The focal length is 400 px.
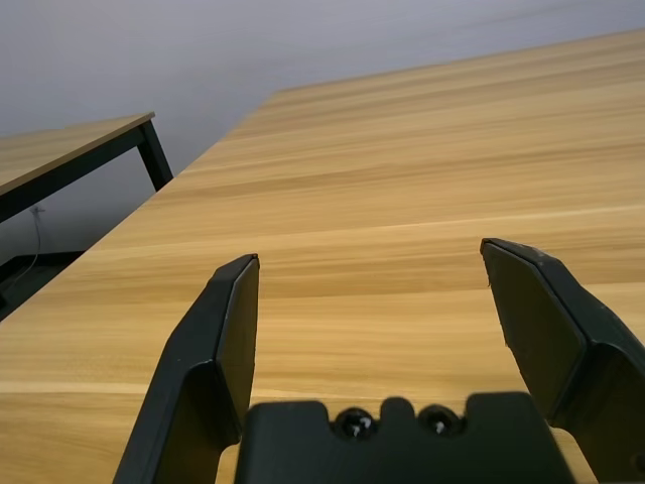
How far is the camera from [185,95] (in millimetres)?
1241

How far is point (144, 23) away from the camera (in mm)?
1152

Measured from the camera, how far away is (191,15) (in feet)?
3.643

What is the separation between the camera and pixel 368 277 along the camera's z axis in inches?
9.98

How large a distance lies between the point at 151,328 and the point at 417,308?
0.541ft

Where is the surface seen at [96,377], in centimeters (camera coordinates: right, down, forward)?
(-12.7, 7.5, 22.1)

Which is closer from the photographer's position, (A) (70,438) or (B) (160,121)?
(A) (70,438)

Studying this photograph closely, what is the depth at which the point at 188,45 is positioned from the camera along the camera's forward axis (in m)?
1.156

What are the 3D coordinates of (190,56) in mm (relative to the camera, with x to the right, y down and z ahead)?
(-388, -554, 1172)

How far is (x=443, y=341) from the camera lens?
0.196 metres

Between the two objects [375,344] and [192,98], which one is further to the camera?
[192,98]

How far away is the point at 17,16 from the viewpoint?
1.220 m

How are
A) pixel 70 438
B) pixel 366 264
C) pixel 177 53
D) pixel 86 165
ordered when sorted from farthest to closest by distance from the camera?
pixel 177 53 > pixel 86 165 > pixel 366 264 > pixel 70 438

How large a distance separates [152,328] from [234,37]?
1080 millimetres

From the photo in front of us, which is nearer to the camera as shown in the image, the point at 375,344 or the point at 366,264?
the point at 375,344

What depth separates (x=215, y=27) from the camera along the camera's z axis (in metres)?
1.113

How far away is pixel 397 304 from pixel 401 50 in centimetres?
97.2

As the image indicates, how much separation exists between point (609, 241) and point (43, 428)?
327 millimetres

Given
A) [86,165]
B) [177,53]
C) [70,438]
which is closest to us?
[70,438]

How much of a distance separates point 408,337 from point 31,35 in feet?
5.177

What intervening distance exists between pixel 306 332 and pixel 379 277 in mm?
60

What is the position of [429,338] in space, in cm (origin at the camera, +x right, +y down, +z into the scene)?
(5.4, 4.7, 20.0)

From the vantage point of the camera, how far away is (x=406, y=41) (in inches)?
39.71
